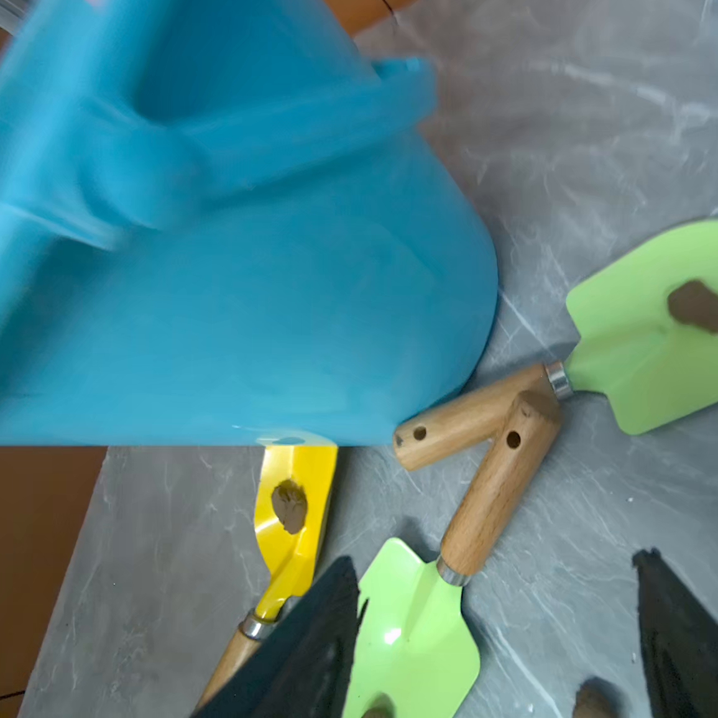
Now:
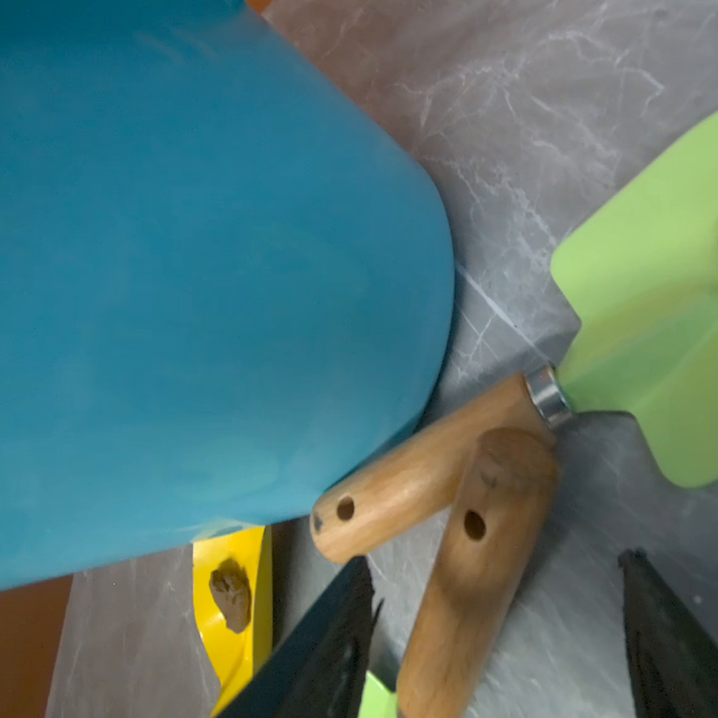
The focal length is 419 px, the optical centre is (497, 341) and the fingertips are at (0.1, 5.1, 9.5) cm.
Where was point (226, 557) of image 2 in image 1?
[286, 478]
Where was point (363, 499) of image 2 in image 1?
[433, 427]
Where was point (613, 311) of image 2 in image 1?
[602, 333]
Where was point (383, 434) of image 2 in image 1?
[434, 395]
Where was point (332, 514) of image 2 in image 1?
[410, 435]
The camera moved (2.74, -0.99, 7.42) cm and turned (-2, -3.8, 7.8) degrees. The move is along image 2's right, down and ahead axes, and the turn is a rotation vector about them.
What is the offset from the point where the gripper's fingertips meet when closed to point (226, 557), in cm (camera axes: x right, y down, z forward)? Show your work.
Same point in image 1: (286, 478)
Lens distortion: small
With the camera's turn undone = (286, 478) rotated by (2, 3.8, -7.8) degrees = (340, 483)
Shift in x = 340 - 226 = 114 px
Pixels from centre = 340 - 497 = -157 px
Depth = (focal length × move right - pixels from centre × move ahead) / shift = (419 × 2.74 - (-157) × 7.42) / 114 = (1148.06 - (-1164.94)) / 114 = 2313 / 114 = 20.3 cm
Right of the camera ≈ -13.2 cm
Down from the camera ≈ 9.8 cm
From the fingertips = (right, down, depth) - fingertips = (-13.2, 9.8, 20.3) - (0.1, 5.1, 9.5) = (-13.3, 4.7, 10.8) cm
Between the fingers? no
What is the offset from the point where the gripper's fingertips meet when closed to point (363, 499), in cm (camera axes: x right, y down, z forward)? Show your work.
Same point in image 1: (433, 427)
Lens distortion: small
With the camera's turn undone = (433, 427) rotated by (2, 3.8, -7.8) degrees = (473, 417)
Shift in x = 473 - 363 = 110 px
Pixels from centre = 473 - 497 = -24 px
Depth = (focal length × move right - pixels from centre × move ahead) / shift = (419 × 2.74 - (-24) × 7.42) / 110 = (1148.06 - (-178.08)) / 110 = 1326.14 / 110 = 12.1 cm
Right of the camera ≈ -3.9 cm
Down from the camera ≈ 4.3 cm
From the fingertips = (right, down, depth) - fingertips = (-3.9, 4.3, 12.1) - (0.1, 5.1, 9.5) = (-4.0, -0.8, 2.6) cm
Between the fingers? no
